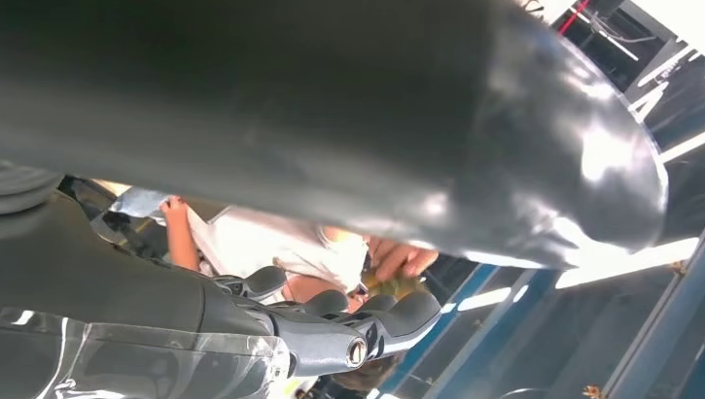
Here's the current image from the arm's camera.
(1) How far away does the spot at pixel column 471, row 363 sit from the point where this was shot?
Solution: 383 cm
(2) please estimate depth for the spot at pixel column 503, row 326
Solution: 383 cm
(3) Estimate depth: the spot at pixel column 695, row 348.
Solution: 227 cm
(4) does the spot at pixel column 662, row 318 exceed 500 cm in distance from the camera
Solution: No
(5) How much distance separates the camera from the spot at pixel column 654, row 351?
Solution: 231 cm
